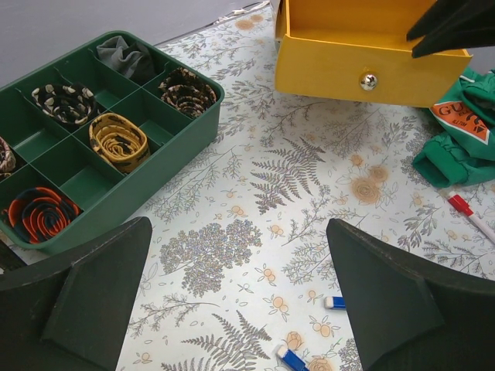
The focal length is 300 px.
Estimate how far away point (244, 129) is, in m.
0.497
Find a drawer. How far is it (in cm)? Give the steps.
Position in the image: (334, 59)
Endpoints: (278, 53), (467, 53)
Size in the image = 467 - 278 = 189 px
Physical size ≈ 22.0 cm
Depth = focal length × physical size / size in the image = 300 × 22.0 / 189 = 34.9 cm
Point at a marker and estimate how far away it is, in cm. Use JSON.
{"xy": [459, 204], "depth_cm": 43.5}
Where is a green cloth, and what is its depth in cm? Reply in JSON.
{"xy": [458, 156], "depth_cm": 45.1}
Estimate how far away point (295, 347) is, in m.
0.333
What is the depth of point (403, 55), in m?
0.347
